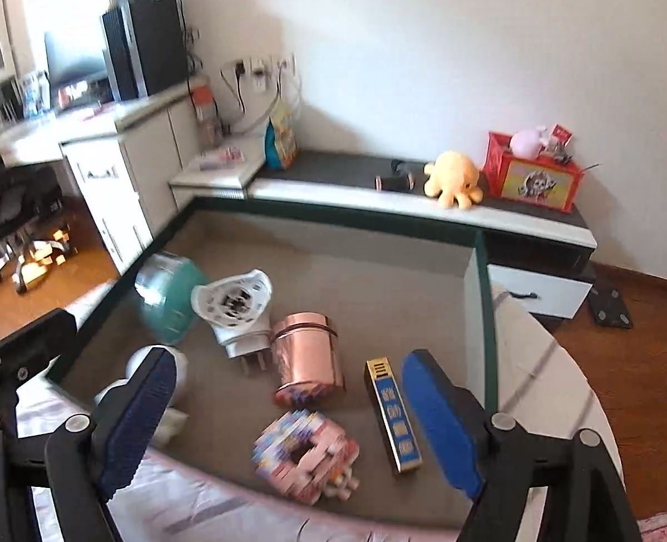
How distant is the surface at (485, 423) from the surface at (11, 348) (centimetres)? A rough figure will do. Say it as you would aloud.

Fifteen centimetres

What's the distance from my viewpoint to the surface at (456, 184) (centimetres)? A rough figure will do. Say it as you would aloud.

Ninety-eight centimetres

How far does the surface at (485, 423) lie from the point of view of this shot (centimetres)? A rough figure will do. Say it as you would aloud.

Eight centimetres

What's the camera depth reading for the surface at (520, 345) (centimetres)? A rough figure will do. Say it as you would aloud.

Twenty-six centimetres

Let me know the depth of the surface at (11, 348). Use centimetres. A rough figure will do. Say it as you would aloud.

Eight centimetres

